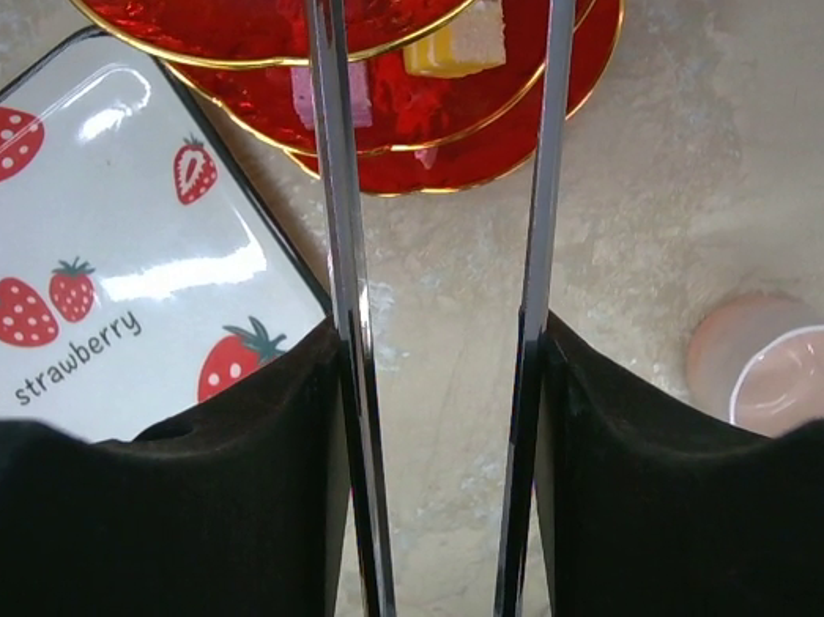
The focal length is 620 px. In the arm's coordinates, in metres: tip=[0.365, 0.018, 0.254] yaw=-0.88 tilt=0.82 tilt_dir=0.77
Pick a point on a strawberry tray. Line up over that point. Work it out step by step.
Strawberry tray: pixel (118, 277)
Spot straight below the gripper: (481, 242)
Gap right in the picture: about -0.241 m
Gap up in the picture: about -0.023 m
Picture right, in the arm's axes = (cos(yaw), sin(yaw)) = (cos(-0.88), sin(-0.88)) = (0.637, -0.771)
Picture up, in the arm's axes = (-sin(yaw), cos(yaw)) = (0.771, 0.637)
Move = gap right * picture right + gap up * picture up = -0.241 * (0.637, -0.771) + (-0.023) * (0.771, 0.637) = (-0.171, 0.171) m
New position = tip + move = (0.365, 0.018) + (-0.171, 0.171) = (0.194, 0.189) m
Length of the move = sqrt((-0.171)^2 + 0.171^2) = 0.242 m
Lined up before moving (within 0.02 m)? 0.242 >= 0.02, so no
